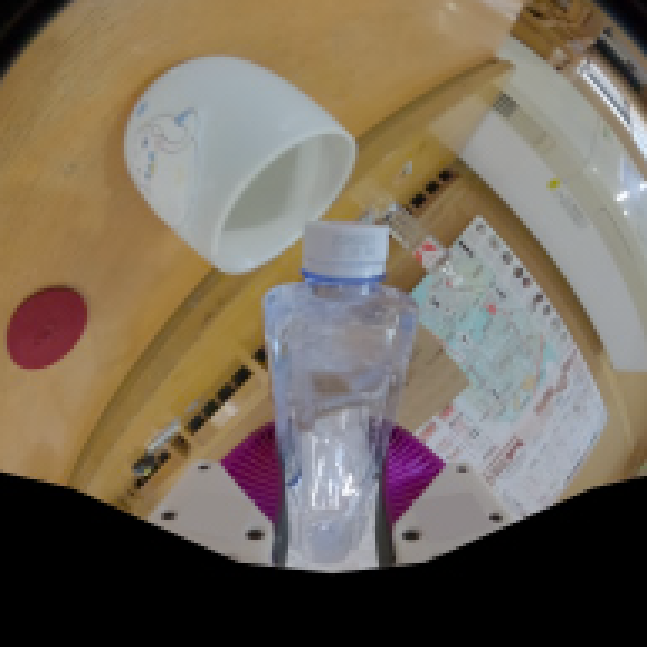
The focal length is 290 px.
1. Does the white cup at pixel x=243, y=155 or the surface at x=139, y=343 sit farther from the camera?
the surface at x=139, y=343
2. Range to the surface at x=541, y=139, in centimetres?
44.9 cm
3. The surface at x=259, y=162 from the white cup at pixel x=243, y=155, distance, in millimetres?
7 mm
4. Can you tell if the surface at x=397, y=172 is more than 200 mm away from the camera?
yes
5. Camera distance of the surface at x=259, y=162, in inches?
3.0 in
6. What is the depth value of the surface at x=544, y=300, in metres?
0.793 m
